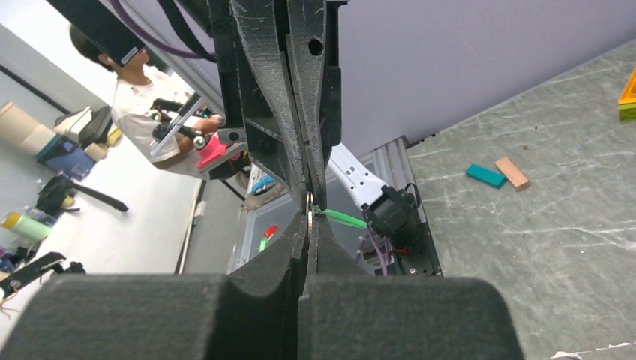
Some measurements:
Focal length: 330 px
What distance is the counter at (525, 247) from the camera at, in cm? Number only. 53
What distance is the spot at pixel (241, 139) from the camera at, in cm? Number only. 21
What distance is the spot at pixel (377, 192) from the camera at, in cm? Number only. 57
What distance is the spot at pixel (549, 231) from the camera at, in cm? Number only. 52
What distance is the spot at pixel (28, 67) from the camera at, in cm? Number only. 255
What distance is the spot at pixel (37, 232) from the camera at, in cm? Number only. 198
